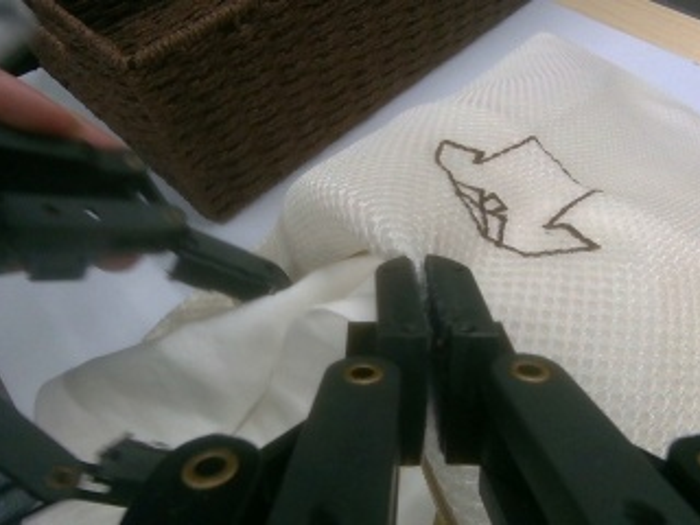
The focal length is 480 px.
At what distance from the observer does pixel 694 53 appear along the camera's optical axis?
1.106ft

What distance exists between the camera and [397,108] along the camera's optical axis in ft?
1.118

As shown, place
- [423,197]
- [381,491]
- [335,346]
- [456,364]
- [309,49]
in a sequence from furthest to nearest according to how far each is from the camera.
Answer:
[309,49] > [423,197] > [335,346] > [456,364] > [381,491]

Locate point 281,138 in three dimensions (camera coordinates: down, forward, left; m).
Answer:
(-0.074, 0.287, 0.041)

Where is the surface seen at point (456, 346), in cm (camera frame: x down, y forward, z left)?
(1.4, 7.7, -1.7)

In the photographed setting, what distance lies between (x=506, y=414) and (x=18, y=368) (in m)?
0.290

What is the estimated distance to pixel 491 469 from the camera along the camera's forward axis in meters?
0.069

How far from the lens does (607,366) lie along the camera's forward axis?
0.130 m

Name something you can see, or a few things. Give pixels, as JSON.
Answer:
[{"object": "mesh bag", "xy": [668, 272]}]

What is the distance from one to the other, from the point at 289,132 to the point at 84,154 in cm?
15.6

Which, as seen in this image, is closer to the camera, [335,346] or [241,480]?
[241,480]

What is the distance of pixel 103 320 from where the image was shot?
27.9cm

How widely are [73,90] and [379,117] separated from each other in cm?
22.6

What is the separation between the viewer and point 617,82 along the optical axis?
29.0 centimetres

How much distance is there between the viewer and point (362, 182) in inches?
6.60

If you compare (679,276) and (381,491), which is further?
(679,276)

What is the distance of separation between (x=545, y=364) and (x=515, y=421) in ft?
0.046

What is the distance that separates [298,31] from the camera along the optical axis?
0.251m
